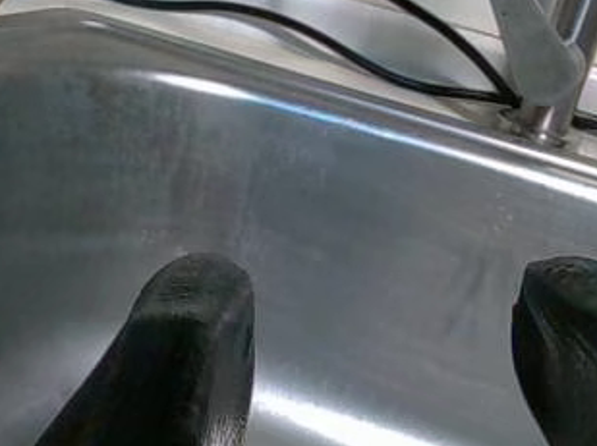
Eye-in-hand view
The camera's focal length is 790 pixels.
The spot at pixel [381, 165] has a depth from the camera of 37.6 cm.
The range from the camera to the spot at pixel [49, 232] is 37.3 cm.
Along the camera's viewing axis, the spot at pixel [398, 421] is 41.1 cm out.
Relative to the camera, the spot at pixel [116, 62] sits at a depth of 37.4 cm.
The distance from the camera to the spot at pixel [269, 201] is 39.1 cm.
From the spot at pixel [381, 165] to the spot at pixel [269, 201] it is 6.0 cm.
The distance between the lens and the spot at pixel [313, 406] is 41.5 cm.
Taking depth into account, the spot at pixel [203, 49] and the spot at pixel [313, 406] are 20.0 cm apart.
